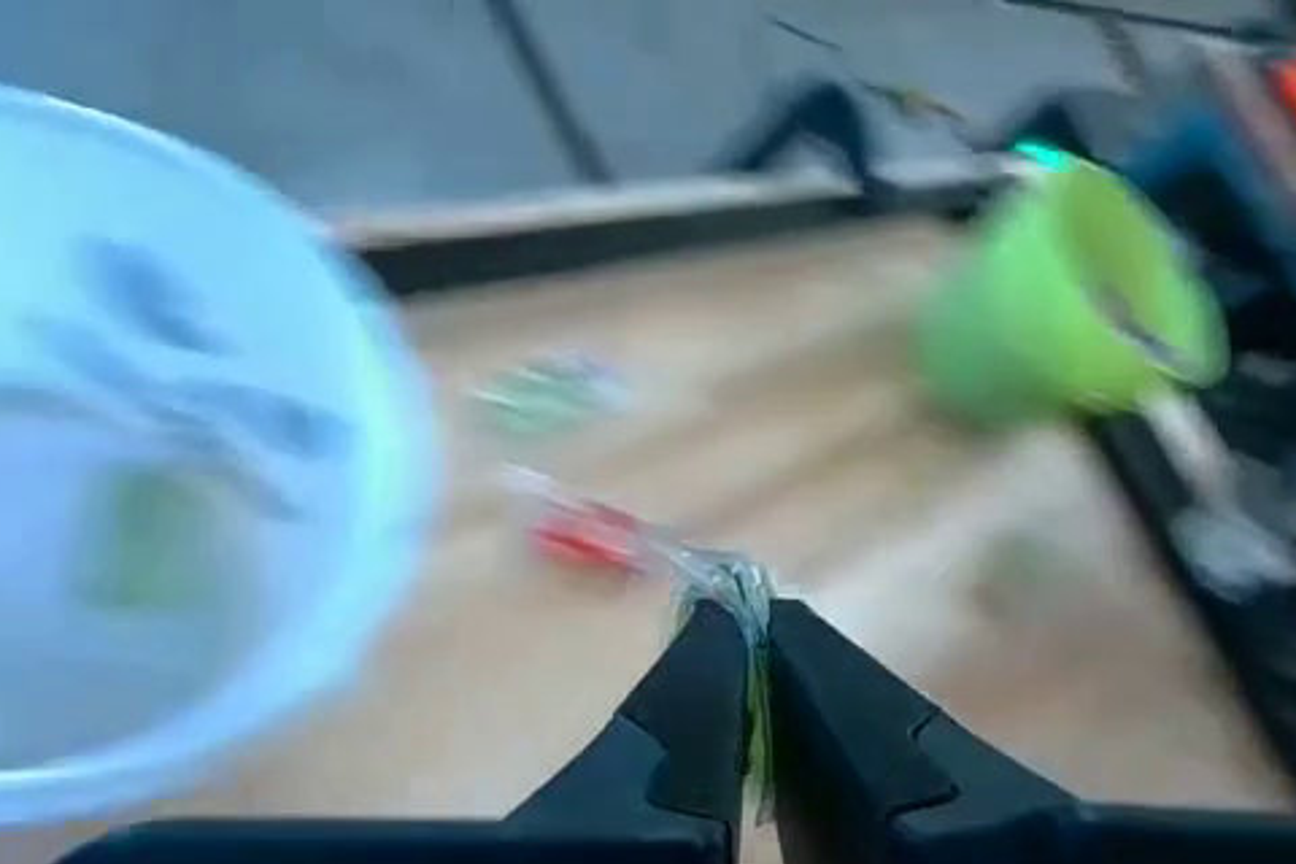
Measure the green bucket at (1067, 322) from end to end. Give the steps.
Real span ~ 17.5 cm
Opposite edges: (917, 343), (1184, 257)
Span in pixels = sqrt((1184 - 917)**2 + (343 - 257)**2) = 281 px
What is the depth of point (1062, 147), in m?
1.944
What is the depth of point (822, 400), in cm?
47.6
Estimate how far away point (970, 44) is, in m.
3.131
